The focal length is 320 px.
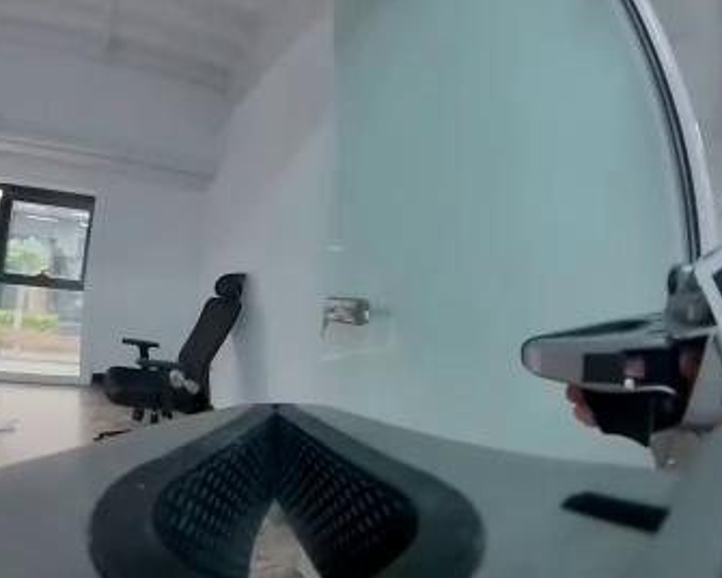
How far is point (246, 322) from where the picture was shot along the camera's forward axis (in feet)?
6.640

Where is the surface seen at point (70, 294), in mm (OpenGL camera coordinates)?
(-2845, -153, -2414)

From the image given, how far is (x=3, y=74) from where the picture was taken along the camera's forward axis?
138.5 cm

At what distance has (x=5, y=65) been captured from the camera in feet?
4.512

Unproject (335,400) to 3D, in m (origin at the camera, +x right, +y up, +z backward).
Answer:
(-0.085, -0.418, -1.220)

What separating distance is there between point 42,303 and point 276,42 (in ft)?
10.842

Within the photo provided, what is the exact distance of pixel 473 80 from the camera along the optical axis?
0.788 metres

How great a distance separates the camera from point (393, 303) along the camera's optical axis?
102.3 cm

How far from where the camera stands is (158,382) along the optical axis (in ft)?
5.297

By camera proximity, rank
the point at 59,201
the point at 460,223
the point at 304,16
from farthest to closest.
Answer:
the point at 59,201 > the point at 304,16 > the point at 460,223

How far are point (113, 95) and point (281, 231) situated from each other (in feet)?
8.087

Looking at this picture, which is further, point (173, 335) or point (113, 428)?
point (173, 335)

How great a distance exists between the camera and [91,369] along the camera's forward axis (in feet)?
7.945

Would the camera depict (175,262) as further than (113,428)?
Yes

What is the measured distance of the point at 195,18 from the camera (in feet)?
6.637

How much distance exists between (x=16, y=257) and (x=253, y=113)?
279.9 cm

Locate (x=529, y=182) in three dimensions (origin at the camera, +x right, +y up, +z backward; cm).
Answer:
(39.1, 22.8, -71.6)

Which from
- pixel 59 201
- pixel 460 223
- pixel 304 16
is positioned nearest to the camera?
pixel 460 223

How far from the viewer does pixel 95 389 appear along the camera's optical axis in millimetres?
2371

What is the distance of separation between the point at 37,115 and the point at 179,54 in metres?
1.574

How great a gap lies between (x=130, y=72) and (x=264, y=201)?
2.312 metres

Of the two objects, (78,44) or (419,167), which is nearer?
(419,167)

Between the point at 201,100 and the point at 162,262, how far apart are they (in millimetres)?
1791
